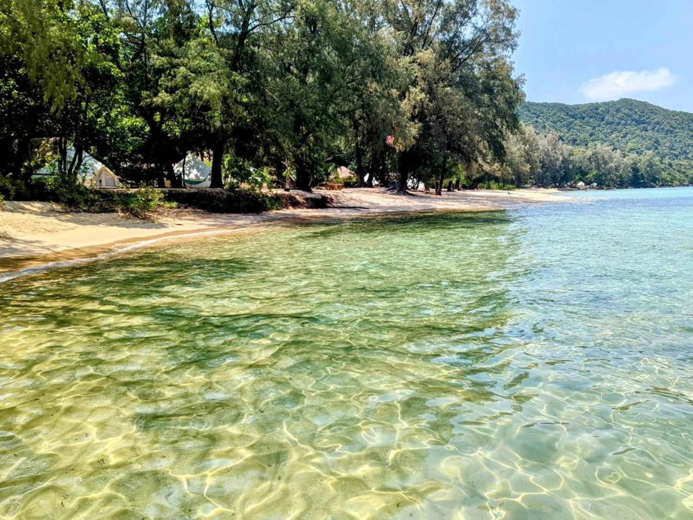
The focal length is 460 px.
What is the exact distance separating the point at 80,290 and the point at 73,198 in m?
12.9

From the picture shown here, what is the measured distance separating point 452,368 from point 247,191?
24251mm

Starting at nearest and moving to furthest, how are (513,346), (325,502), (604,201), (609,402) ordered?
(325,502) < (609,402) < (513,346) < (604,201)

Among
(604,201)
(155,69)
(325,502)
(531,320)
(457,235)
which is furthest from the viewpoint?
(604,201)

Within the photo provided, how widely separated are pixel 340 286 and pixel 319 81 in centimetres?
2105

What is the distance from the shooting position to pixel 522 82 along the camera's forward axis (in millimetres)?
44071

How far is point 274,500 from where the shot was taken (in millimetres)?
2994

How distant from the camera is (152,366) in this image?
208 inches

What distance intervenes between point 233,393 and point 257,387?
0.82 ft

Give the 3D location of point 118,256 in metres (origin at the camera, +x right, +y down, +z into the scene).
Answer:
(-6.29, -0.09, 13.41)

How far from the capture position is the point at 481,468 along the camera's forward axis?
328cm

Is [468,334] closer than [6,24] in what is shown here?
Yes

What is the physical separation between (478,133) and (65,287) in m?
34.7

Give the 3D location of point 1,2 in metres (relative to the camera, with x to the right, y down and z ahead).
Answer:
(-9.68, -7.27, 13.89)

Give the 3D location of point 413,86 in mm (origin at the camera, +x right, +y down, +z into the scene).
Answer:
(5446, -13957, 37096)

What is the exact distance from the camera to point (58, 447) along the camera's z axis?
3.69 m

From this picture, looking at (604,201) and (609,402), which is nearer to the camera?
(609,402)

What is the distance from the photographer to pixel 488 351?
549 centimetres

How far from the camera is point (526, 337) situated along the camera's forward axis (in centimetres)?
589

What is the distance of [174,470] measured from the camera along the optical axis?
3.35 m

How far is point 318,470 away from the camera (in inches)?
130

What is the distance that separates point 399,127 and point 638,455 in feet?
104

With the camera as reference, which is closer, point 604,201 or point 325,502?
point 325,502
